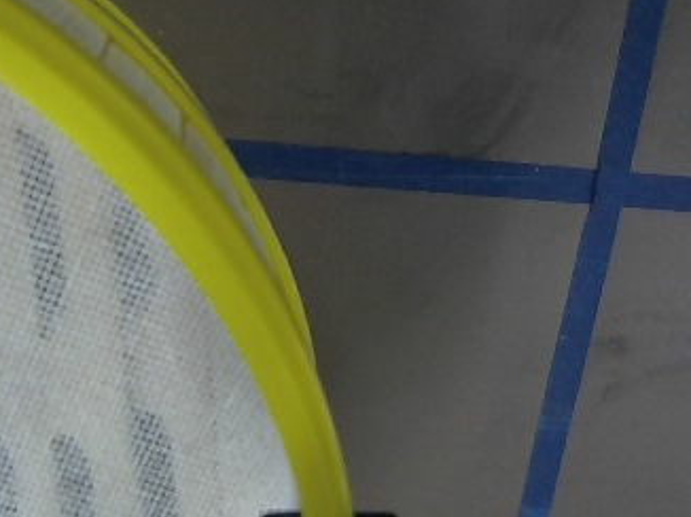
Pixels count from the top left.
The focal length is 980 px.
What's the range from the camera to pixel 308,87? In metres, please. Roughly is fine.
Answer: About 0.25 metres from the camera.
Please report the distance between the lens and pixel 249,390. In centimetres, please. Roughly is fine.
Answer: I'd estimate 17 centimetres.
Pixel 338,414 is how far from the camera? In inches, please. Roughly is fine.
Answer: 11 inches, roughly.
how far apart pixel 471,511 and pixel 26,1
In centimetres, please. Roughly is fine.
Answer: It's about 23 centimetres.
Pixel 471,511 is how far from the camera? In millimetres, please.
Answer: It's about 305 millimetres away.
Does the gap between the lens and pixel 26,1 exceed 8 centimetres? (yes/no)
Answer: Yes.
